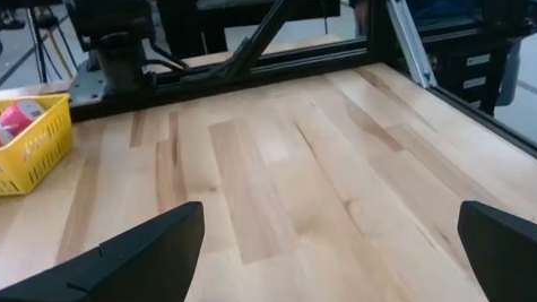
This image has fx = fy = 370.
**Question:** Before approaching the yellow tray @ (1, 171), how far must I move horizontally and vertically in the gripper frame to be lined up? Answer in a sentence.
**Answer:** Move 27.5 cm to the left and 7.1 cm down.

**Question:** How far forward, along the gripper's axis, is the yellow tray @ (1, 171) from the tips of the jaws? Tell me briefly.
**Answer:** Around 19.6 cm forward.

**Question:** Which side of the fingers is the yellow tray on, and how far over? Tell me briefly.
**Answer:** About 27.5 cm to the left.

